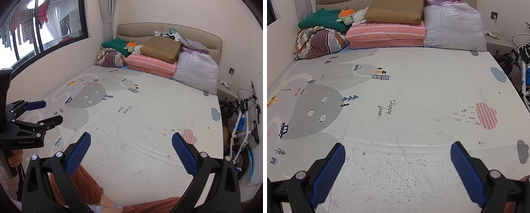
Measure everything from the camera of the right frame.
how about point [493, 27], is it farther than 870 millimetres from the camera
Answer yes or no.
Yes
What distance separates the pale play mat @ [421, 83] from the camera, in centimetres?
76.5 centimetres
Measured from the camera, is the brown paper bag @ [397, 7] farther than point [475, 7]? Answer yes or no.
No
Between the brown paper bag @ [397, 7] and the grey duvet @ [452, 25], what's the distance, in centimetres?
42.2 centimetres
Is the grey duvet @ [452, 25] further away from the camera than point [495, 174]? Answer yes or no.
Yes
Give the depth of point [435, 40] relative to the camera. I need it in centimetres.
97.6 centimetres
